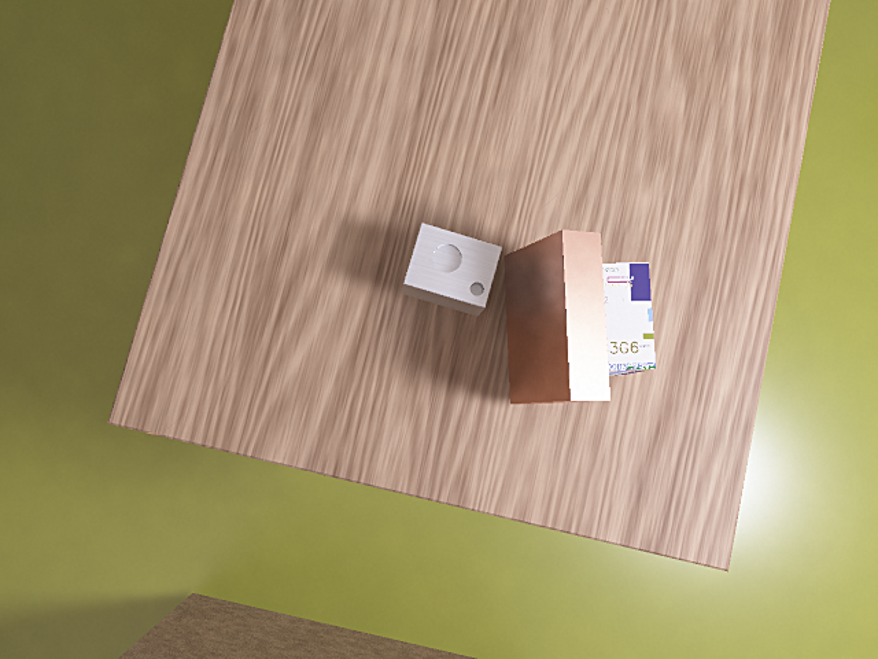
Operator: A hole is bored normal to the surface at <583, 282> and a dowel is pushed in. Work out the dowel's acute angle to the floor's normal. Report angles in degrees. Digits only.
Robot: 19
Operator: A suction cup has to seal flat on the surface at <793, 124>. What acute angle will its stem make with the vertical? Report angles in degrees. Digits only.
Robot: 0
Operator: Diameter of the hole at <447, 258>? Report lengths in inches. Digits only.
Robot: 1.0
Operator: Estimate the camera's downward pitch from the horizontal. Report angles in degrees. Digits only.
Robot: 82
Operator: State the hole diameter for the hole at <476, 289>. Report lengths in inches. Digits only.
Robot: 0.5
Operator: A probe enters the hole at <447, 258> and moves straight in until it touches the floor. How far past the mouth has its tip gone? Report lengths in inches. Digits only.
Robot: 0.2
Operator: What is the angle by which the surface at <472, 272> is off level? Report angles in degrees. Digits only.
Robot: 0
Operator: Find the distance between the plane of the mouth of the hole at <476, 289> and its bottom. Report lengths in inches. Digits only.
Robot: 0.4
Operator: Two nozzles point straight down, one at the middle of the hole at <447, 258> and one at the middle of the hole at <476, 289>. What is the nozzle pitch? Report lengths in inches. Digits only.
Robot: 1.5
